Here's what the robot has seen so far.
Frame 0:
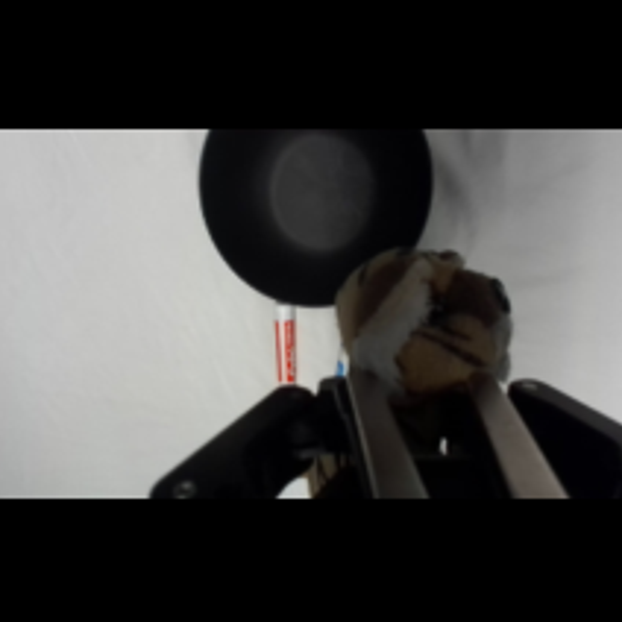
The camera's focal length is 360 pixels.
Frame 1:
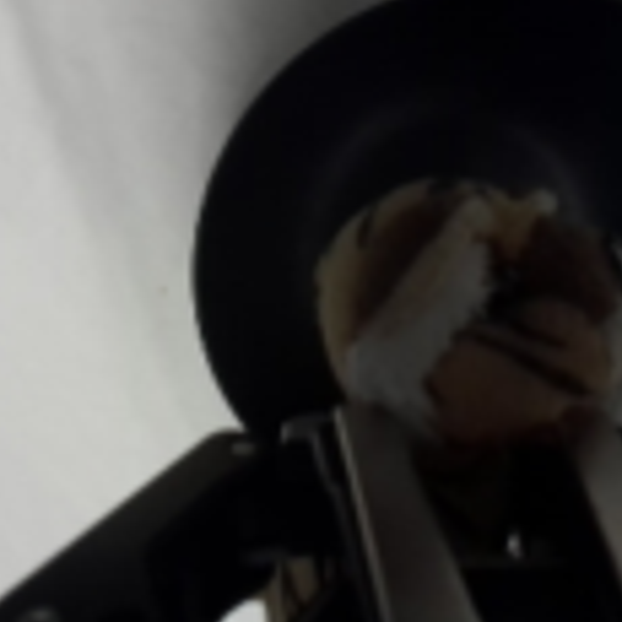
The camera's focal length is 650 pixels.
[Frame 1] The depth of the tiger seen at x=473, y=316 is 0.110 meters.
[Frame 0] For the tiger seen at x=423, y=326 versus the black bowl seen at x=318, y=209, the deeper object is the black bowl.
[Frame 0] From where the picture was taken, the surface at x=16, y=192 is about 0.374 meters away.
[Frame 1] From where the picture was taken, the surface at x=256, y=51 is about 0.237 meters away.
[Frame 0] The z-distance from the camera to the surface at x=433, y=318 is 0.109 meters.
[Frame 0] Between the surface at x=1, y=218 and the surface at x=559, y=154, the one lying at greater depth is the surface at x=1, y=218.
